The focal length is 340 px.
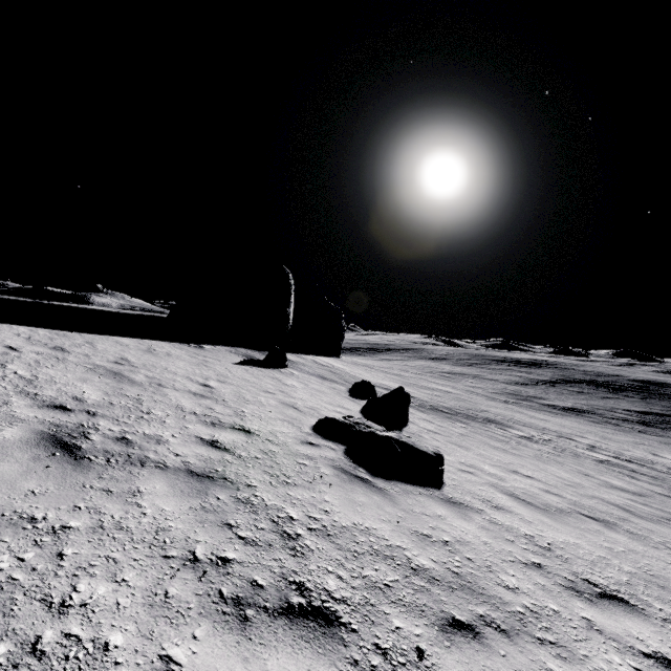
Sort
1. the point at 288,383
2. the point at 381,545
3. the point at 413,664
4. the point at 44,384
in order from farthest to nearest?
1. the point at 288,383
2. the point at 44,384
3. the point at 381,545
4. the point at 413,664

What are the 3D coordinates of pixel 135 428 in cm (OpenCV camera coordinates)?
(-307, 143, 516)

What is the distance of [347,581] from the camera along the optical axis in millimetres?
3115

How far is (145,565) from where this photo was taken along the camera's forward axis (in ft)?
8.69

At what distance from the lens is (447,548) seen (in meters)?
4.21

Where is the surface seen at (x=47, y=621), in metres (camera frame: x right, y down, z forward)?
(-1.75, 1.73, 2.04)

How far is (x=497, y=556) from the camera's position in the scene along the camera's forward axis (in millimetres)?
4426

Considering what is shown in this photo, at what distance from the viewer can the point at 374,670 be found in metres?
2.32

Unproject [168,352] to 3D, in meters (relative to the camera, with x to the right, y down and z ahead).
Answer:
(-6.18, 0.64, 12.40)

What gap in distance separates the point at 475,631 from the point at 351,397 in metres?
11.9

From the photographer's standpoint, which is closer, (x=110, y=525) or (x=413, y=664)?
(x=413, y=664)

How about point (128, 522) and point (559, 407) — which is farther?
point (559, 407)

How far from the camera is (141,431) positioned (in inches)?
201

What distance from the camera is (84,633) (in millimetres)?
2025

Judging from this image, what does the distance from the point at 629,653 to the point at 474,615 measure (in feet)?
5.37

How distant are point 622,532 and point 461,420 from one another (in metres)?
11.0

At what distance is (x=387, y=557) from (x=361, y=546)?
30 cm

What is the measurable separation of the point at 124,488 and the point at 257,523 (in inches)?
57.6

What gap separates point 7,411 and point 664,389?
61729 mm

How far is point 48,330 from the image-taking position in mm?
10422

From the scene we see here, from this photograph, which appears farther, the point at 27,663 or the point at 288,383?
the point at 288,383

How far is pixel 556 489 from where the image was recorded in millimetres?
9055

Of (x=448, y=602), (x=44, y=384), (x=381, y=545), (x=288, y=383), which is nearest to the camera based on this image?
(x=448, y=602)
